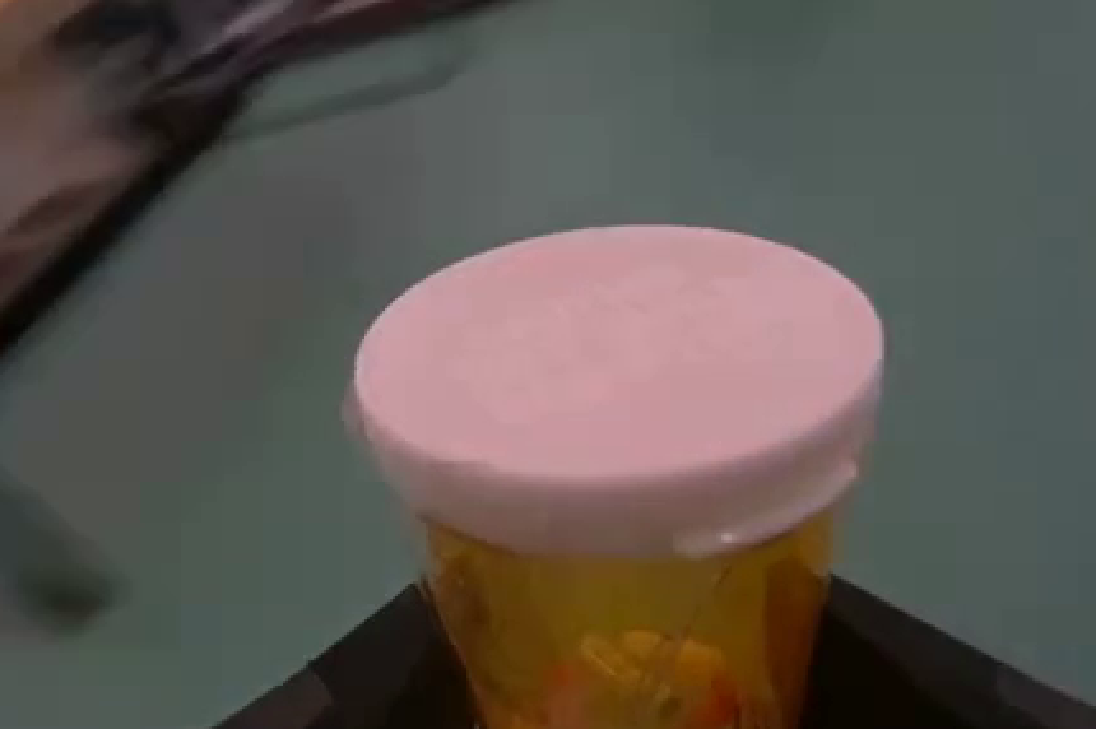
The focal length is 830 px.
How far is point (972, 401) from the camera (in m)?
0.212
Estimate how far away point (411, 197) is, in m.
0.406
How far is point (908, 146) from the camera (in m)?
0.296
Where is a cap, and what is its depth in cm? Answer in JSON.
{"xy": [618, 378], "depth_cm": 6.9}
